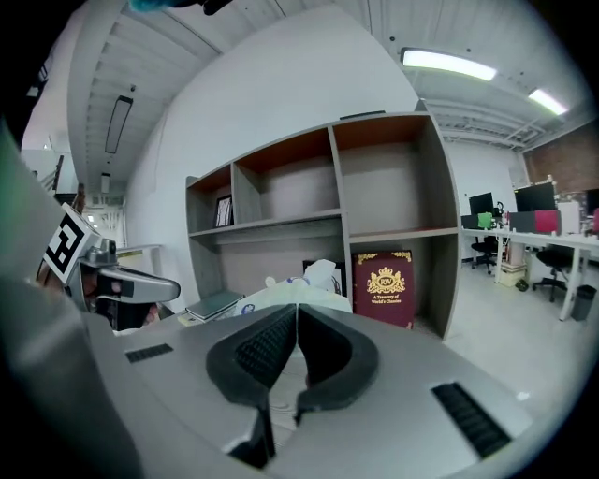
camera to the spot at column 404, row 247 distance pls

35.3 centimetres

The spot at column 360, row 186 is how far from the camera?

38.7 centimetres

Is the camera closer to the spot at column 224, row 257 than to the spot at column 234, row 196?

no

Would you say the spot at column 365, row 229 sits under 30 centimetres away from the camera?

no

